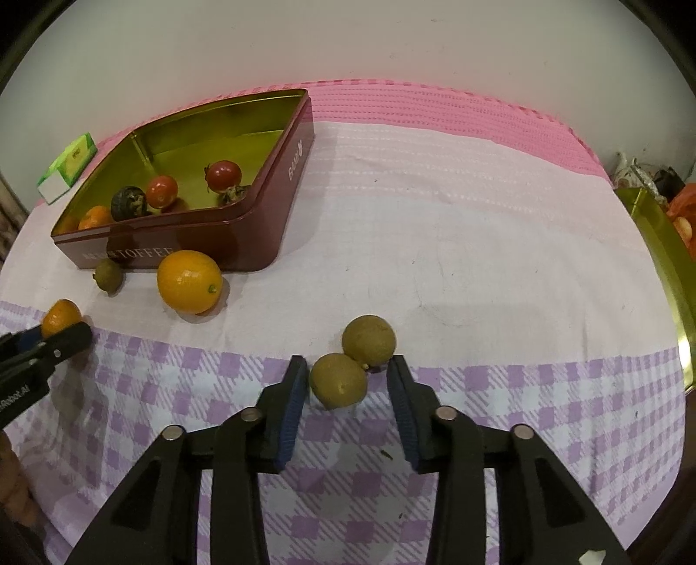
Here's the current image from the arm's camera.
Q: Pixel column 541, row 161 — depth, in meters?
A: 0.223
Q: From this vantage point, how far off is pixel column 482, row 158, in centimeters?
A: 21.3
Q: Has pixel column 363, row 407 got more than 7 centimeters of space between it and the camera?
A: Yes.
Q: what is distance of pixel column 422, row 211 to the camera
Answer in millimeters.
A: 175
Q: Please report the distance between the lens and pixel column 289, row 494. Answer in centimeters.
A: 9.7
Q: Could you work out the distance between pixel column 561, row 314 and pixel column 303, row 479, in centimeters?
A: 18.1
